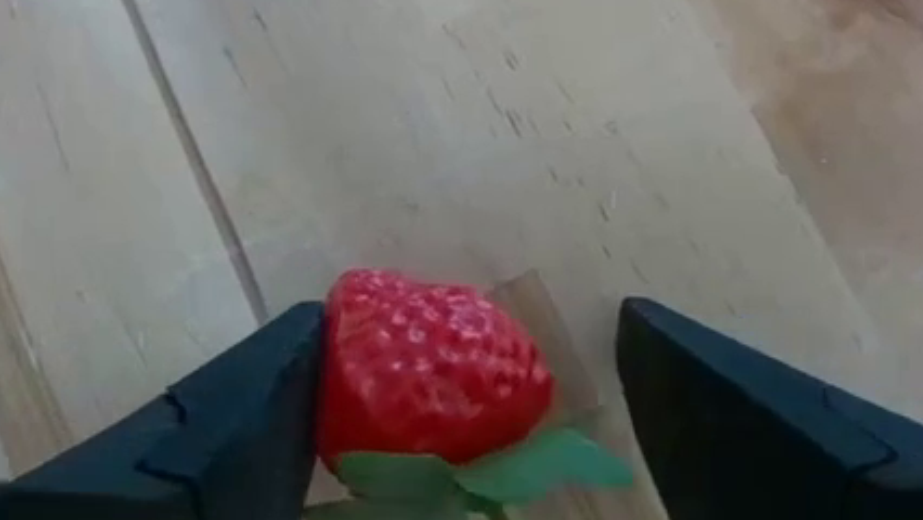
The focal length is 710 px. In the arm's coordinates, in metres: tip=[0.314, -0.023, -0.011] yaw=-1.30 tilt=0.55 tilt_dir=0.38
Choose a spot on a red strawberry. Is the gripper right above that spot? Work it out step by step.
Red strawberry: pixel (425, 365)
Going straight down, the gripper lands at: (489, 340)
Error right in the picture ~ -0.008 m
Error up in the picture ~ -0.004 m
Picture right, in the arm's axes = (cos(yaw), sin(yaw)) = (cos(-1.30), sin(-1.30)) = (0.267, -0.964)
Picture up, in the arm's axes = (-sin(yaw), cos(yaw)) = (0.964, 0.267)
Move = error right * picture right + error up * picture up = -0.008 * (0.267, -0.964) + (-0.004) * (0.964, 0.267) = (-0.006, 0.007) m
Target = tip + move = (0.314, -0.023) + (-0.006, 0.007) = (0.308, -0.016) m
Distance to move = sqrt((-0.006)**2 + 0.007**2) = 0.009 m
Lined up (within 0.02 m)? 0.009 < 0.02, so yes
